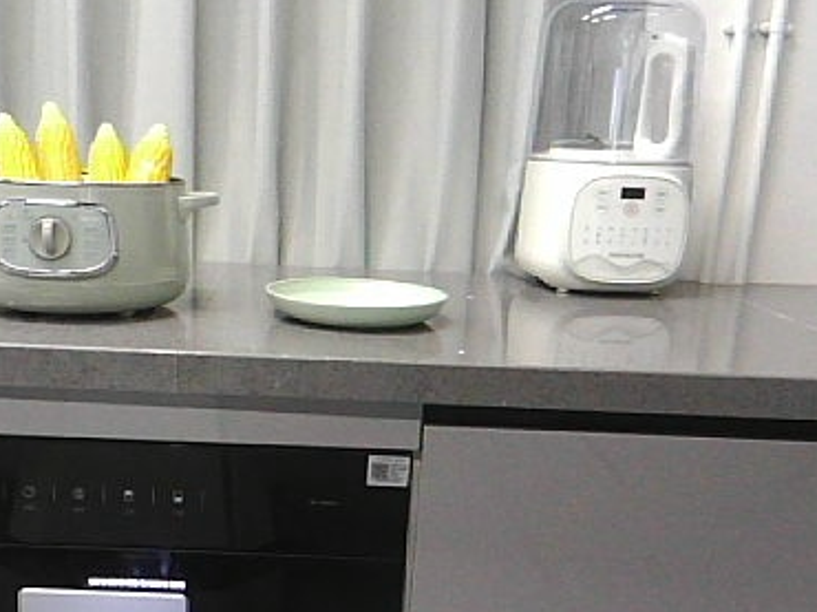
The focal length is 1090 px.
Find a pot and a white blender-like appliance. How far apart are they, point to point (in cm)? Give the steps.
Pot: at (38, 246), depth: about 105.5 cm
White blender-like appliance: at (603, 213), depth: about 138.6 cm
Gap across the image: about 63.8 cm
Depth gap = 138.6 - 105.5 = 33.1 cm
Total distance = sqrt(gap across the image^2 + depth gap^2) = sqrt(63.8^2 + 33.1^2) = 71.9 cm
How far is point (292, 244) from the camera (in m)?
1.617
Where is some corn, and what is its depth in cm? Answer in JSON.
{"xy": [58, 151], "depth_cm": 122.2}
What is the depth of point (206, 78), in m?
1.539
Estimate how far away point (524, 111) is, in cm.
154.9
